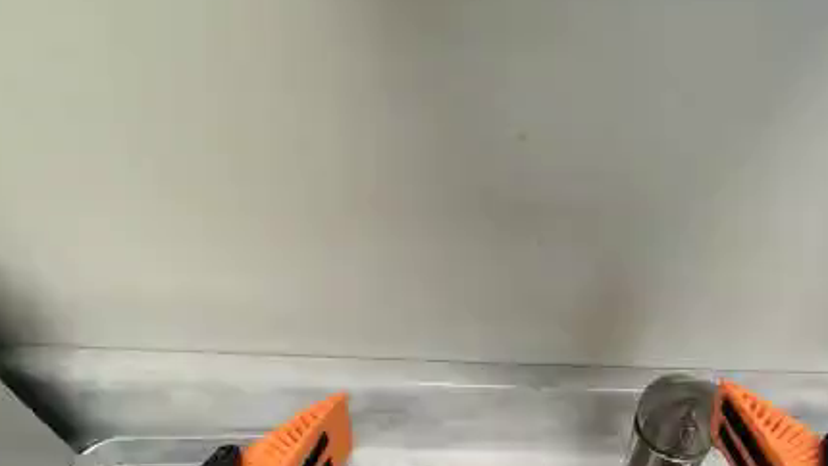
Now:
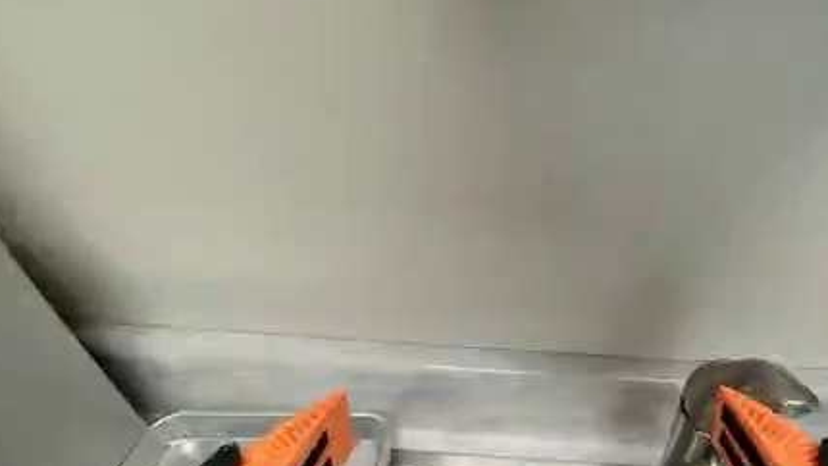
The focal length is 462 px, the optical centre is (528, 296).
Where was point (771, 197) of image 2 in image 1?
[727, 197]
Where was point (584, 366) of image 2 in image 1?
[542, 377]
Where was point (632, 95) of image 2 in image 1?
[572, 90]
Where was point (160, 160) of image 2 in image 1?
[64, 170]
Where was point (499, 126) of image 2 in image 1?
[431, 126]
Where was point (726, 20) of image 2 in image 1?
[668, 6]
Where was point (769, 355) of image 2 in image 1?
[734, 360]
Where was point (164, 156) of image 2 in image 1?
[68, 166]
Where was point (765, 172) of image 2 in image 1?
[719, 171]
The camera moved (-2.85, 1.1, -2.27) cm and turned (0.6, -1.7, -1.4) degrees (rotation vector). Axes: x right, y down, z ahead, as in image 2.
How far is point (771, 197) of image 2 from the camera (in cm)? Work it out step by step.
Same point in image 1: (727, 197)
Lens distortion: small
Without the rotation = (727, 197) rotated by (-0.6, 1.7, 1.4) degrees = (745, 206)
Disparity in x = 745 - 771 = -26 px
Pixels from centre = 745 - 528 = 217 px
Depth = (focal length * move right - pixels from centre * move ahead) / disparity = (462 * (-2.85) - 217 * (-2.27)) / (-26) = (-1316.7 - (-492.59)) / (-26) = -824.11 / (-26) = 31.7 cm
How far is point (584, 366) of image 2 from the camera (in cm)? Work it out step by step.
Same point in image 1: (542, 377)
Lens distortion: small
Without the rotation = (542, 377) rotated by (-0.6, 1.7, 1.4) degrees = (554, 383)
Disparity in x = 554 - 584 = -30 px
Pixels from centre = 554 - 528 = 26 px
Depth = (focal length * move right - pixels from centre * move ahead) / disparity = (462 * (-2.85) - 26 * (-2.27)) / (-30) = (-1316.7 - (-59.02)) / (-30) = -1257.68 / (-30) = 41.9 cm
